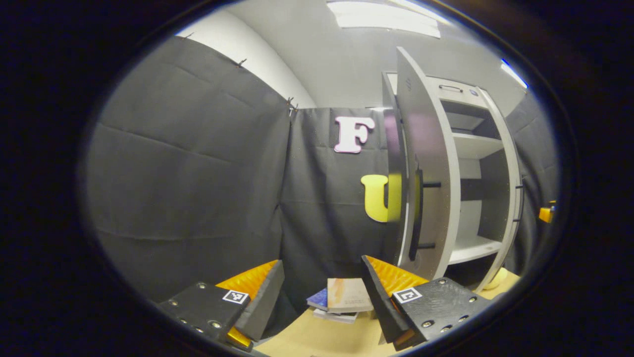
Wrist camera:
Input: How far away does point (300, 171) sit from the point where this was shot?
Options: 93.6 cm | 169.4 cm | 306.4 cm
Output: 93.6 cm
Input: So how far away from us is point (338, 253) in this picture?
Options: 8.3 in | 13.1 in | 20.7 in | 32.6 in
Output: 32.6 in
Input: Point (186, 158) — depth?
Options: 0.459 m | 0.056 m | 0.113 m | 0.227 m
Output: 0.459 m
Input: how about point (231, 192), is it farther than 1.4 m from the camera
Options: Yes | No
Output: No
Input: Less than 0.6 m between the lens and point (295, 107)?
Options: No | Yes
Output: No
